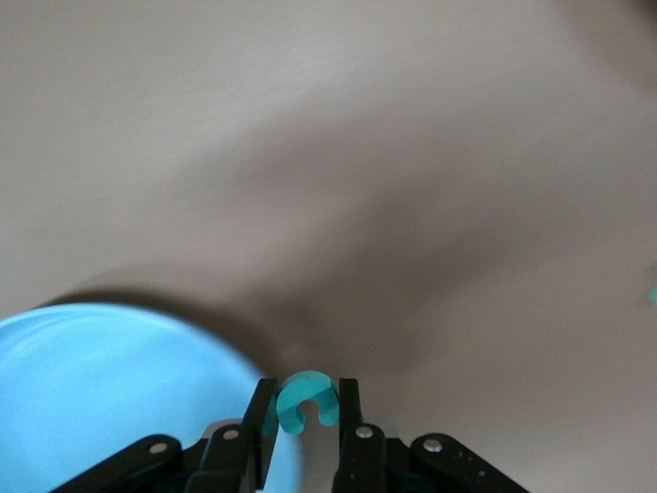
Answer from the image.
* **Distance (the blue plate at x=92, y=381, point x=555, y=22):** 30.1 cm
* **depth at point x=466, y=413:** 24.4 cm
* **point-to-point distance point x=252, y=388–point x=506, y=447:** 16.9 cm
